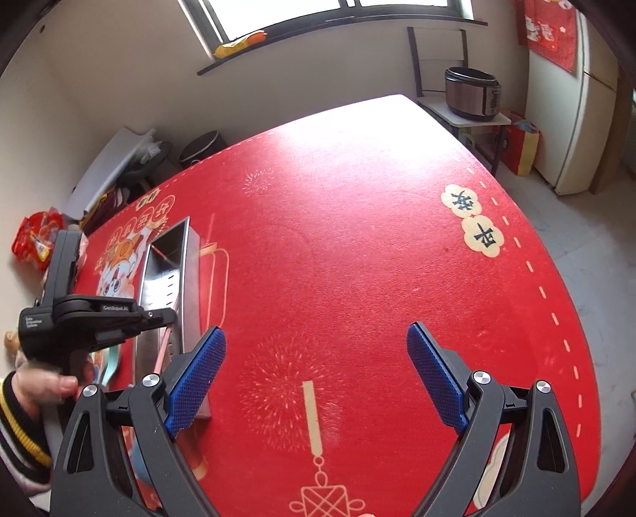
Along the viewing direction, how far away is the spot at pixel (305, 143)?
about 41.9 cm
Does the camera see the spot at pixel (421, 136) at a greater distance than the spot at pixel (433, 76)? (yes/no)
no
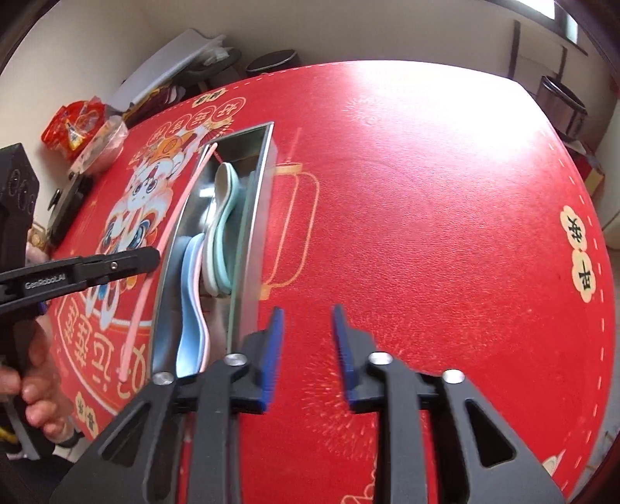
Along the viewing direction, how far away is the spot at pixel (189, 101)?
about 47.7 cm
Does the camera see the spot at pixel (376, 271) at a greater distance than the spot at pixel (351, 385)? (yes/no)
yes
